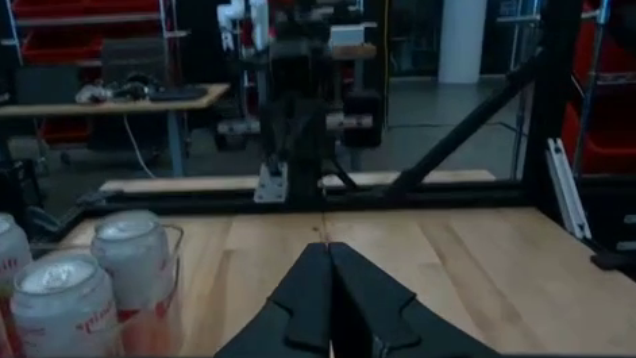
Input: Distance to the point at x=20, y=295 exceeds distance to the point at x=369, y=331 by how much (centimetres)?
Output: 20.5cm
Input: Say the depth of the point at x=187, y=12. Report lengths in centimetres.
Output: 338.3cm
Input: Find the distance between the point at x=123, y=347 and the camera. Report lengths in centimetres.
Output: 32.2cm
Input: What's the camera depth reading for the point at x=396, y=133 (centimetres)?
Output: 404.1cm
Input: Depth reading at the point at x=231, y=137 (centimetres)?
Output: 50.1cm
